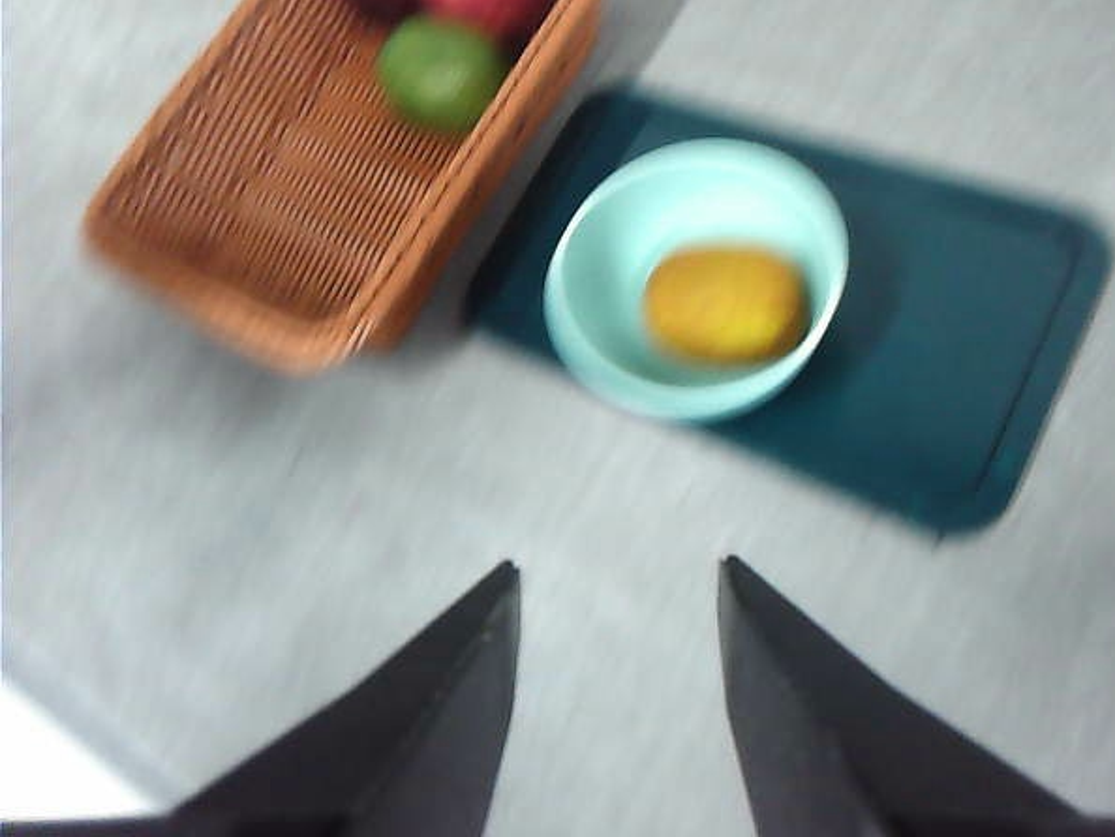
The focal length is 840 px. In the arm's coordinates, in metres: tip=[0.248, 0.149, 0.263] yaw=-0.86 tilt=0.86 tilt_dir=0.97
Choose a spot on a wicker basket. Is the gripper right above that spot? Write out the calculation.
Wicker basket: at (273, 203)
Going straight down, the gripper lands at: (786, 720)
Error right in the picture: about -0.258 m
Error up in the picture: about 0.269 m
Picture right, in the arm's axes = (cos(yaw), sin(yaw)) = (cos(-0.86), sin(-0.86)) = (0.652, -0.758)
Picture up, in the arm's axes = (-sin(yaw), cos(yaw)) = (0.758, 0.652)
Move = error right * picture right + error up * picture up = -0.258 * (0.652, -0.758) + 0.269 * (0.758, 0.652) = (0.036, 0.371) m
New position = tip + move = (0.248, 0.149) + (0.036, 0.371) = (0.284, 0.520) m
Length of the move = sqrt(0.036^2 + 0.371^2) = 0.373 m
Lined up (within 0.02 m)? 0.373 >= 0.02, so no
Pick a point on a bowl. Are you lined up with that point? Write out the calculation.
Bowl: at (699, 190)
Going straight down, the gripper lands at: (786, 720)
Error right in the picture: about -0.016 m
Error up in the picture: about 0.216 m
Picture right, in the arm's axes = (cos(yaw), sin(yaw)) = (cos(-0.86), sin(-0.86)) = (0.652, -0.758)
Picture up, in the arm's axes = (-sin(yaw), cos(yaw)) = (0.758, 0.652)
Move = error right * picture right + error up * picture up = -0.016 * (0.652, -0.758) + 0.216 * (0.758, 0.652) = (0.153, 0.153) m
New position = tip + move = (0.248, 0.149) + (0.153, 0.153) = (0.401, 0.302) m
Length of the move = sqrt(0.153^2 + 0.153^2) = 0.216 m
Lined up (within 0.02 m)? 0.216 >= 0.02, so no
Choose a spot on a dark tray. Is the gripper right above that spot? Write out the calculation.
Dark tray: at (920, 404)
Going straight down, the gripper lands at: (786, 720)
Error right in the picture: about 0.067 m
Error up in the picture: about 0.123 m
Picture right, in the arm's axes = (cos(yaw), sin(yaw)) = (cos(-0.86), sin(-0.86)) = (0.652, -0.758)
Picture up, in the arm's axes = (-sin(yaw), cos(yaw)) = (0.758, 0.652)
Move = error right * picture right + error up * picture up = 0.067 * (0.652, -0.758) + 0.123 * (0.758, 0.652) = (0.137, 0.029) m
New position = tip + move = (0.248, 0.149) + (0.137, 0.029) = (0.385, 0.178) m
Length of the move = sqrt(0.137^2 + 0.029^2) = 0.140 m
Lined up (within 0.02 m)? 0.140 >= 0.02, so no
